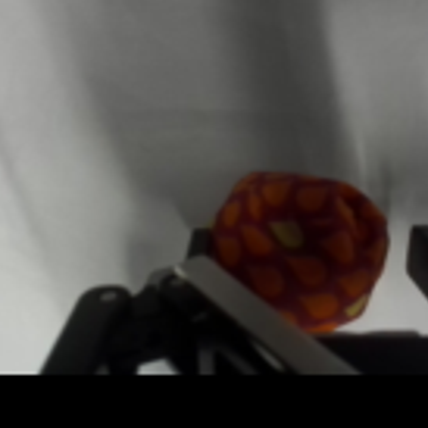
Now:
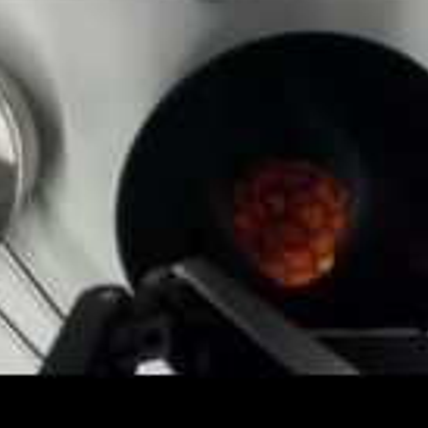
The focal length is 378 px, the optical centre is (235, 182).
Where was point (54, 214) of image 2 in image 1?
out of view
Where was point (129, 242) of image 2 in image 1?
out of view
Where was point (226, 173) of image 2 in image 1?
out of view
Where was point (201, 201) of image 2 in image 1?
out of view
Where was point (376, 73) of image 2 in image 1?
out of view
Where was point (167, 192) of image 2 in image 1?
out of view
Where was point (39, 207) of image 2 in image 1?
out of view
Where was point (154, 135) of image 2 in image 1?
out of view
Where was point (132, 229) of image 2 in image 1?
out of view
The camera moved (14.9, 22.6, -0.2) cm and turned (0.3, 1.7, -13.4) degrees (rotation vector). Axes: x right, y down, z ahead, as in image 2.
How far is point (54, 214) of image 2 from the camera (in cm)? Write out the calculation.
Same point in image 1: out of view, so can't triangulate
Depth ≈ 23.1 cm
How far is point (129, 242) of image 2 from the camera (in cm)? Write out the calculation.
Same point in image 1: out of view, so can't triangulate
Depth ≈ 17.6 cm
